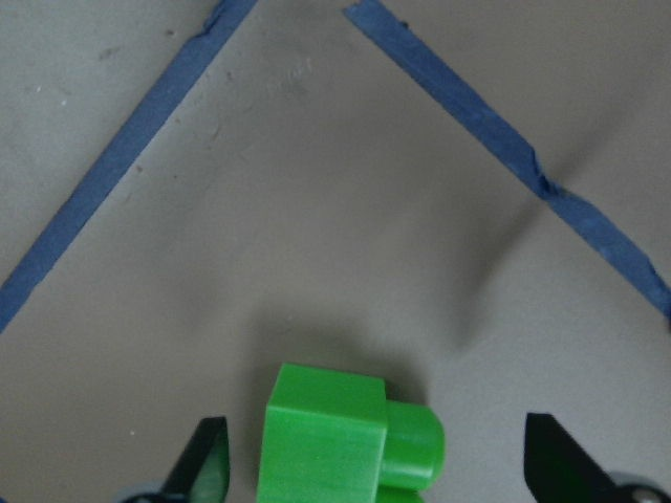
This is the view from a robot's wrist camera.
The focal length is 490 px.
Depth of the spot at (191, 376) from the viewer?
a) 7.2 inches
b) 12.4 inches
a
Out of the spot at (374, 152) and the spot at (93, 381), which one is the farther away?
a) the spot at (93, 381)
b) the spot at (374, 152)
a
What's the camera depth reading for the spot at (229, 310)?
a) 6.9 inches
b) 4.1 inches
c) 11.6 inches
d) 19.4 inches
a
From where this photo was taken, how far away is the spot at (177, 349)?
a) 3.7 inches
b) 1.9 inches
c) 7.1 inches
c
distance camera the spot at (241, 361)
a) 7.1 inches
b) 4.9 inches
a
the depth at the spot at (221, 304)?
a) 6.9 inches
b) 3.3 inches
a
How far would I have to move to get from the spot at (93, 381) to the spot at (221, 304) in a straight line?
a) 0.6 inches
b) 2.4 inches
c) 1.5 inches
d) 0.9 inches
b
